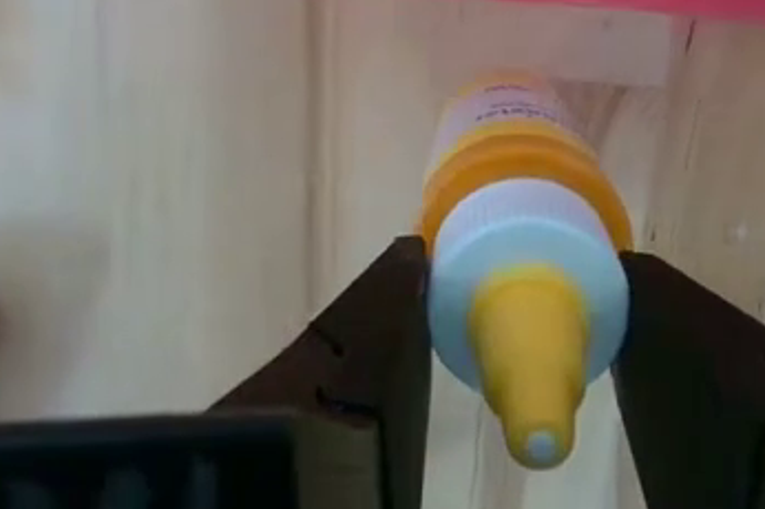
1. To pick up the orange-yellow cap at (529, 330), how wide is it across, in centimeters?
1 centimeter
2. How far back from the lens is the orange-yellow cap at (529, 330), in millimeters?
82 millimeters
